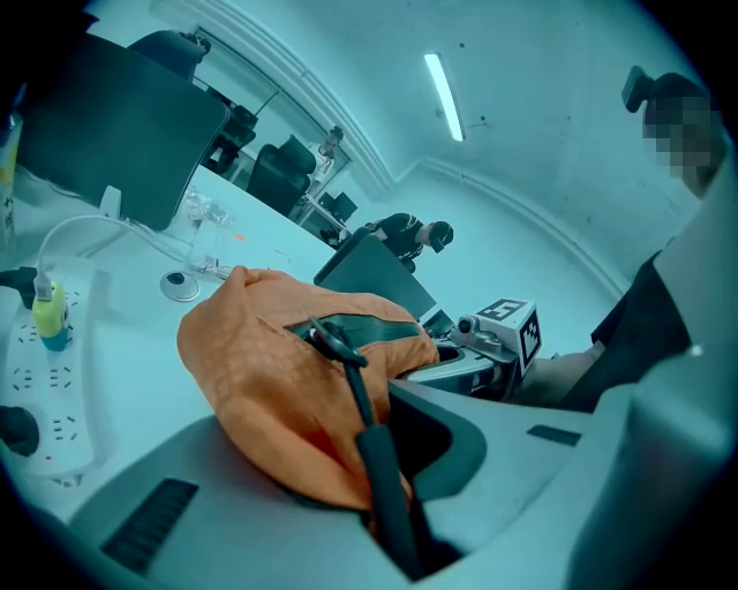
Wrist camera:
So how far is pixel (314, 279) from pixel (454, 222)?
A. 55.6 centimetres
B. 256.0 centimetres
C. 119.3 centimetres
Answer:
B
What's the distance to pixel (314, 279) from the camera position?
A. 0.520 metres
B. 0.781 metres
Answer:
A
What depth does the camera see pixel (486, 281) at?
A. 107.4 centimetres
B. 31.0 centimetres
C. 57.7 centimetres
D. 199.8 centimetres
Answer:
D
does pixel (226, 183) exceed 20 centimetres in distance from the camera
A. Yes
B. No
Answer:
A
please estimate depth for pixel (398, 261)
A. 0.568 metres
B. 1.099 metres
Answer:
A
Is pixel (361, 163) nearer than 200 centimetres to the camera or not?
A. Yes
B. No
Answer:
B
